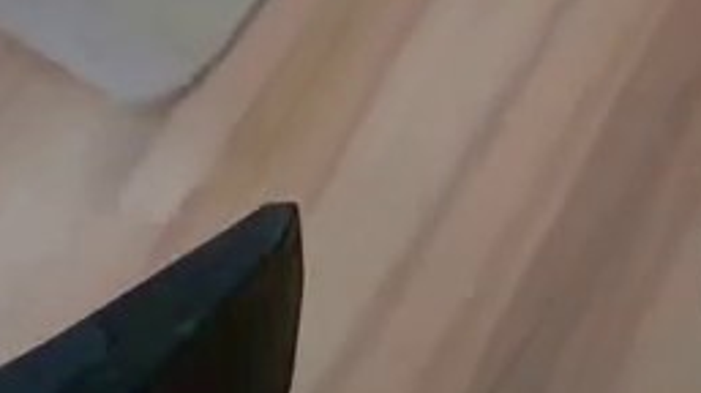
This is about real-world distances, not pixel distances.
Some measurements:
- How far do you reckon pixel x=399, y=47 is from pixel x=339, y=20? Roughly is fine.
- 0.02m
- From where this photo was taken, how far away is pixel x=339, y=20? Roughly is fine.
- 0.23m
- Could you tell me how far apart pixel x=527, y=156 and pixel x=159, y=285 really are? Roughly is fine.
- 0.12m
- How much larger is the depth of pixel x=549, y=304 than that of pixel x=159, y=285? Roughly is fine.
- 0.08m
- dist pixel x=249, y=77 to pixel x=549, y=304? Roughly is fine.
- 0.11m
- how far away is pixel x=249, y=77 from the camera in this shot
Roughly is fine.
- 0.24m
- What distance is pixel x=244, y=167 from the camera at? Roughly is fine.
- 0.22m
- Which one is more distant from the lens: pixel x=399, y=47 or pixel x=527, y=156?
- pixel x=399, y=47
